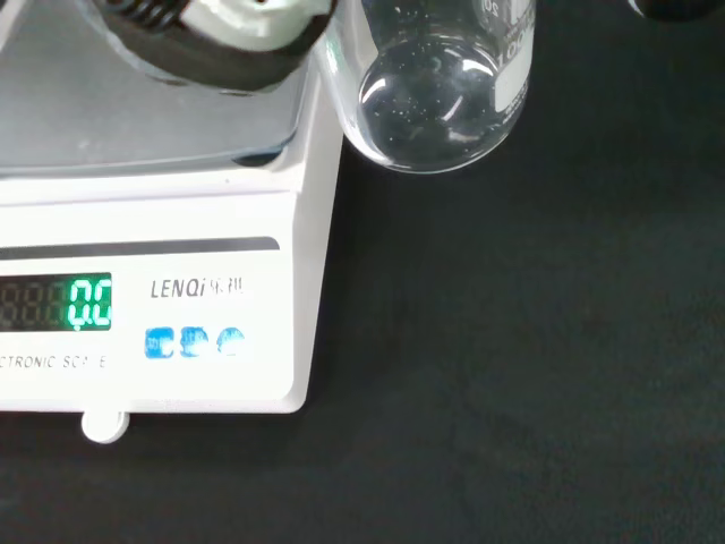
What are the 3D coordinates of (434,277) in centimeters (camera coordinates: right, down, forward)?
(3.2, 0.2, 31.7)

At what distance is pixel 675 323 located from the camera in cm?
29.0

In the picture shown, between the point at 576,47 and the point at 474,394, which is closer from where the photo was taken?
the point at 474,394

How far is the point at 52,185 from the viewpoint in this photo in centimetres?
32.4

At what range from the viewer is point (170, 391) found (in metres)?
0.292

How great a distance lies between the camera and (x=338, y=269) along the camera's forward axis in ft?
1.082

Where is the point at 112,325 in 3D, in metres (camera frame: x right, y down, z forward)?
(-0.110, 0.023, 0.302)

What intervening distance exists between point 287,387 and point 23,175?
0.159 m

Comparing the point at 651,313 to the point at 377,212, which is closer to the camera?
the point at 651,313

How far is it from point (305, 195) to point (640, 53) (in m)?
0.179

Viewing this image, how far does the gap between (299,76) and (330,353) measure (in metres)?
0.128

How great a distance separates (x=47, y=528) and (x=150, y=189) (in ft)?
0.535

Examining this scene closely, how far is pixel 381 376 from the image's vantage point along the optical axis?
31.0 centimetres

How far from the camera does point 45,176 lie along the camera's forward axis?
319mm

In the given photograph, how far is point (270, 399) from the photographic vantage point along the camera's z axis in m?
0.285

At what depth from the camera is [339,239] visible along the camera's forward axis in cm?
33.5

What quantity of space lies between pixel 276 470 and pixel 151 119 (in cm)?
17.1

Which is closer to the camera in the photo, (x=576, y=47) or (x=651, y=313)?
(x=651, y=313)

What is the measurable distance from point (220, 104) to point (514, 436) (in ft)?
0.645

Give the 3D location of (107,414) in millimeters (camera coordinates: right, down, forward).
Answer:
(-119, 65, 321)

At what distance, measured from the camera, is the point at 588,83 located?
0.340m
